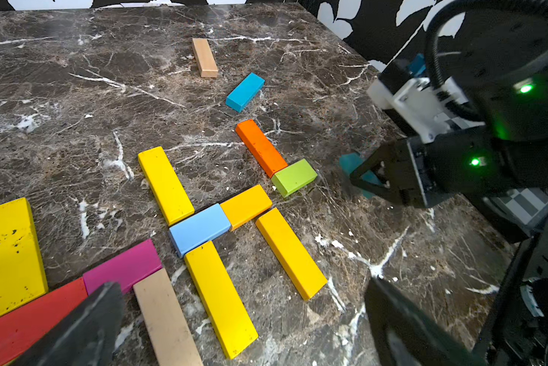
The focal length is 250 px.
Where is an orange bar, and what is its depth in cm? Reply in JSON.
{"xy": [270, 159], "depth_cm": 34.8}
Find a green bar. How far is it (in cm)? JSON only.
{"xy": [295, 175], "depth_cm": 34.2}
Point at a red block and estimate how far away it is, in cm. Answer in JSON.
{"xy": [21, 326], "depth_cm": 18.6}
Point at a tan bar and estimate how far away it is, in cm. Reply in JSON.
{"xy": [170, 336], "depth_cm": 20.6}
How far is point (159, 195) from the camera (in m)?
0.28
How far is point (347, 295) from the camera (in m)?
0.28
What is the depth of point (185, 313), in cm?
23.0
